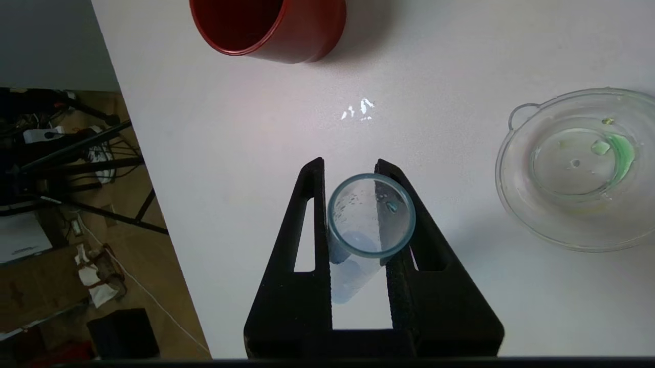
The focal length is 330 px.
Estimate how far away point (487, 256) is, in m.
0.24
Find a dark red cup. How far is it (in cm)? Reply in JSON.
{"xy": [285, 31], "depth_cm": 20.2}
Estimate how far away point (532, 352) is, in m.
0.24
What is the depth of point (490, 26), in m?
0.22
